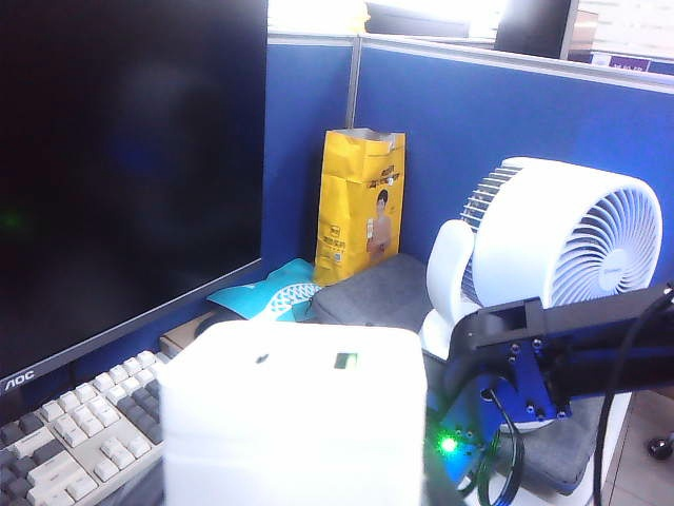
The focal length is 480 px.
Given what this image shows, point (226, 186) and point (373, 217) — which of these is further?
point (373, 217)

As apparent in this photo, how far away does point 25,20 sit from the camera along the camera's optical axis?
1.079 feet

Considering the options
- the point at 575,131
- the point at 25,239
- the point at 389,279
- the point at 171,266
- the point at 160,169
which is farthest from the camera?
the point at 389,279

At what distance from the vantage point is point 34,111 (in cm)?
35.3

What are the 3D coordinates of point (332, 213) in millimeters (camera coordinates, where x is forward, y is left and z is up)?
(821, 24, 70)

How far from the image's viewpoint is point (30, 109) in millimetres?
350

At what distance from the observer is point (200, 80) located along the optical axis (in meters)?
0.468

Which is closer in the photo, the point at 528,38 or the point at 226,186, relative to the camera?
the point at 226,186

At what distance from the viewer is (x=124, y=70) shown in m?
0.401

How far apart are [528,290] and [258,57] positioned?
14.82 inches

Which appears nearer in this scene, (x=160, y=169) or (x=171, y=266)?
(x=160, y=169)

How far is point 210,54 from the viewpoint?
466 millimetres

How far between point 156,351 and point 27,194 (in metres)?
0.406

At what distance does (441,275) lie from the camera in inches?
22.24

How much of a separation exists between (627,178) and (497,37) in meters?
0.592

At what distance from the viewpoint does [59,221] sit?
0.398 m

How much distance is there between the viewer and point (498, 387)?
0.982 ft

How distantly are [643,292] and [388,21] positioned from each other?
3.496 ft

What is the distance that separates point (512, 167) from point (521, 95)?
235 mm

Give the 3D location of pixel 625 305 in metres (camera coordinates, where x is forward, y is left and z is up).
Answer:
(0.290, -0.168, -0.031)

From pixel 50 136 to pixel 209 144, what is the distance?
161 mm

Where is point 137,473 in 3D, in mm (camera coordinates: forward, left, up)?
(523, 227, -239)

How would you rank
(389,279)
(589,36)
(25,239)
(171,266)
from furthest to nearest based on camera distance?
(589,36) > (389,279) > (171,266) > (25,239)
